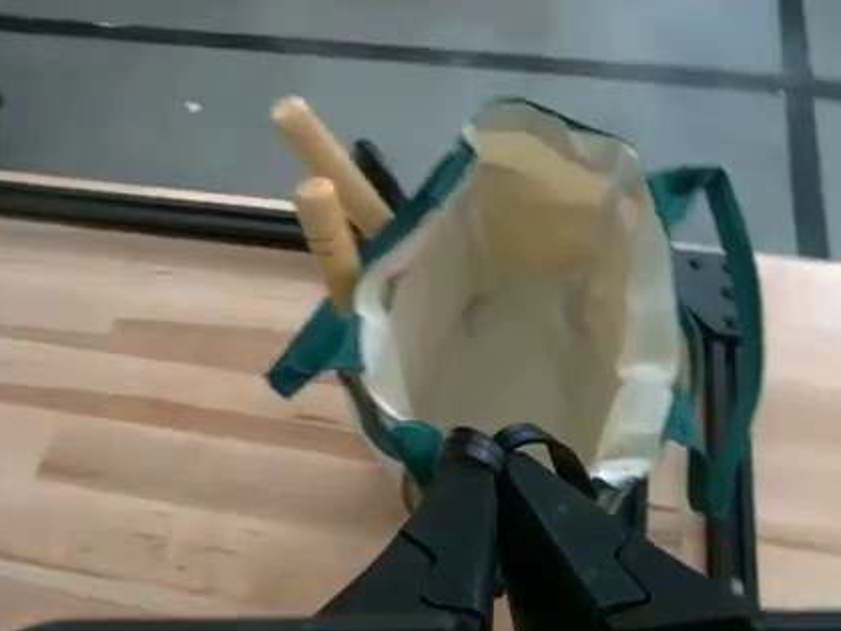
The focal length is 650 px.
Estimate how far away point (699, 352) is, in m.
0.381
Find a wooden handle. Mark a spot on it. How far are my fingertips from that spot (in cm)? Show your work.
Where the fingertips would meet: pixel (505, 474), depth ≈ 10.9 cm
Wooden handle: pixel (320, 212), depth ≈ 23.8 cm
Ahead = object depth - fingertip depth = 23.8 - 10.9 = 12.9 cm
Right of the fingertips ≈ -5.5 cm
Down from the fingertips ≈ -7.4 cm
Distance = sqrt(ahead^2 + right^2 + down^2) = sqrt(12.9^2 + (-5.5)^2 + (-7.4)^2) = 15.9 cm
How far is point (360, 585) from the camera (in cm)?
6.3
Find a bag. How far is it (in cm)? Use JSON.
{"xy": [516, 324], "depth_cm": 40.9}
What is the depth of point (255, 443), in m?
0.393
